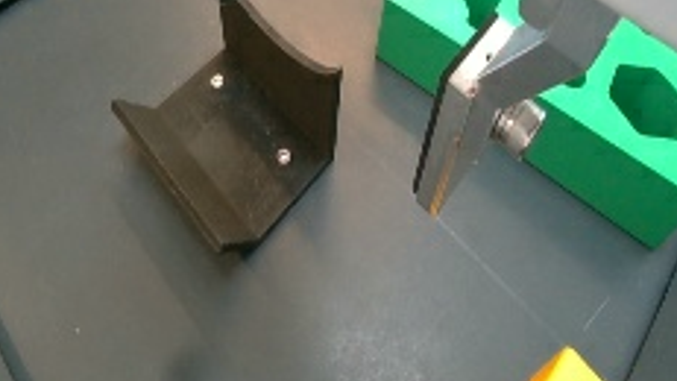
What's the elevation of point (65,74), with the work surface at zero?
Roughly 0.0 inches
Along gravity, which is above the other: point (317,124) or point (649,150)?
Point (649,150)
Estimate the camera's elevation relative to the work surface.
Roughly 11.1 inches
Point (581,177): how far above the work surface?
Roughly 0.6 inches
